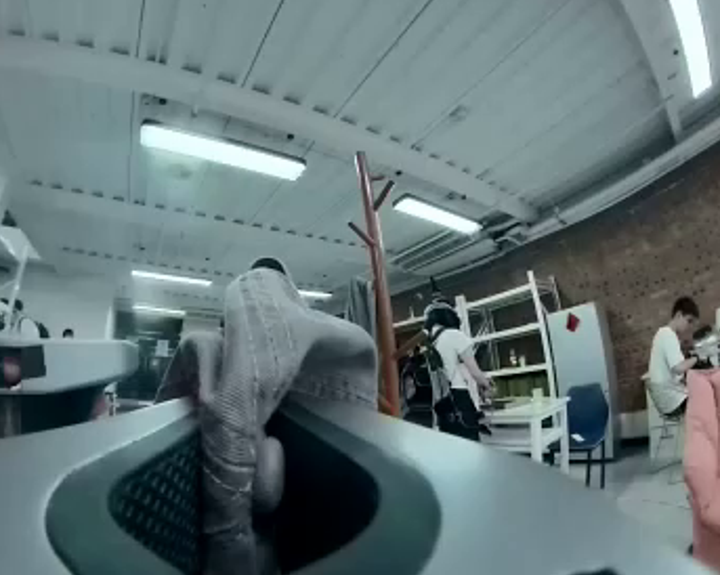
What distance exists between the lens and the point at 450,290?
525.1 centimetres

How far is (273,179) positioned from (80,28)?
2.038m

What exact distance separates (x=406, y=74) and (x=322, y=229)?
2.364 m

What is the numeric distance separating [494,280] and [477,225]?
1.413 meters

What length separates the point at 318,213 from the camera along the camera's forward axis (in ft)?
11.693

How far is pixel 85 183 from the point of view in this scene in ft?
7.305

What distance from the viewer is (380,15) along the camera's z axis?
4.691ft

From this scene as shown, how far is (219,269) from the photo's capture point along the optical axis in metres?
4.714

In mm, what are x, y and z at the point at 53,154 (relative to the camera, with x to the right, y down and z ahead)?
(-2620, -1101, 1728)

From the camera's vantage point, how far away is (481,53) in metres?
1.772

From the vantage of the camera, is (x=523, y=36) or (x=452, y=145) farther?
(x=452, y=145)

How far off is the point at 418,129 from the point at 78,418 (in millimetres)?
2738

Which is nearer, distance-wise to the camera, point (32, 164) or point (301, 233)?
point (32, 164)

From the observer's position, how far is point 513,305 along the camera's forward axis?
428.4 centimetres

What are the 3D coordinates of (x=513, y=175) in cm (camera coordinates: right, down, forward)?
(167.7, -111.6, 326.0)

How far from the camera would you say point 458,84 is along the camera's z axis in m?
2.020

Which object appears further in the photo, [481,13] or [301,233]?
[301,233]
